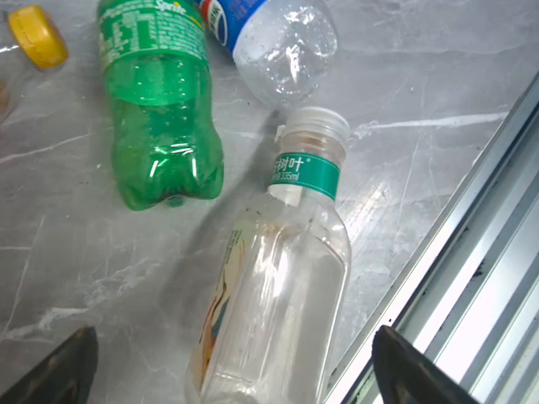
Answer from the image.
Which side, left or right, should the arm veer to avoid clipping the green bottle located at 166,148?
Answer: right
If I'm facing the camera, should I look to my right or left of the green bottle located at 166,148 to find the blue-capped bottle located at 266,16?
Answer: left
